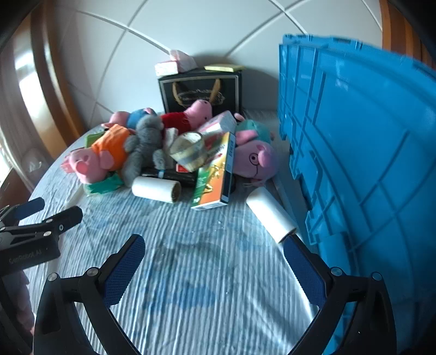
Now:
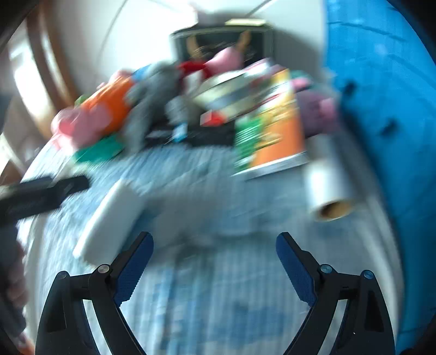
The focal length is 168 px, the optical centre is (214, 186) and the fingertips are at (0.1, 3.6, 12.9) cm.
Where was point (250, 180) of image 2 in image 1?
[202, 211]
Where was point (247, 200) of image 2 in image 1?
[199, 223]
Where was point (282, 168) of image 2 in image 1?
[216, 206]
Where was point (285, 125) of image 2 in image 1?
[217, 180]
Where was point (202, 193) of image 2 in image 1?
[172, 218]
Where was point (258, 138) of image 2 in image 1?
[206, 186]
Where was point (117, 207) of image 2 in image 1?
[121, 226]
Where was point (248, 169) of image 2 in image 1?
[199, 205]
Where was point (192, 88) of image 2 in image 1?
[170, 141]
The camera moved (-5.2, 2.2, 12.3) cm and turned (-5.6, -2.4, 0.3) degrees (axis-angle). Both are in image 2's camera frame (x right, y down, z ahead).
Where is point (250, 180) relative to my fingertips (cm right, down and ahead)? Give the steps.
In image 1: (202, 211)
Lens distortion: small
Without the rotation = (202, 211) rotated by (5.6, 2.4, -0.3) degrees = (209, 194)
Parallax in x = 209 - 250 = -41 px
Pixels from centre = 209 - 214 = -5 px
Depth = (focal length * move right - pixels from centre * move ahead) / parallax = (168 * (-5.2) - (-5) * 12.3) / (-41) = (-873.6 - (-61.5)) / (-41) = -812.1 / (-41) = 19.8 cm
Right of the camera = (x - centre x) * depth / focal length = (250 - 214) * 19.8 / 168 = 4.2 cm
Down from the camera = (y - centre y) * depth / focal length = (180 - 186) * 19.8 / 168 = -0.7 cm
Offset = (right, down, depth) - fingertips = (4.2, -0.7, 19.8) - (0.1, 3.6, 12.9) = (4.1, -4.3, 6.9) cm
Would closing now pinch that exact spot? no
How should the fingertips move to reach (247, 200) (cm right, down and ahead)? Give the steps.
In image 1: (199, 223)
Lens distortion: small
Without the rotation = (199, 223) rotated by (5.6, 2.4, -0.3) degrees = (206, 206)
Parallax in x = 206 - 247 = -41 px
Pixels from centre = 206 - 214 = -8 px
Depth = (focal length * move right - pixels from centre * move ahead) / parallax = (168 * (-5.2) - (-8) * 12.3) / (-41) = (-873.6 - (-98.4)) / (-41) = -775.2 / (-41) = 18.9 cm
Right of the camera = (x - centre x) * depth / focal length = (247 - 214) * 18.9 / 168 = 3.7 cm
Down from the camera = (y - centre y) * depth / focal length = (200 - 186) * 18.9 / 168 = 1.6 cm
Offset = (right, down, depth) - fingertips = (3.7, 1.6, 18.9) - (0.1, 3.6, 12.9) = (3.6, -2.0, 6.0) cm
Would closing now pinch that exact spot? no
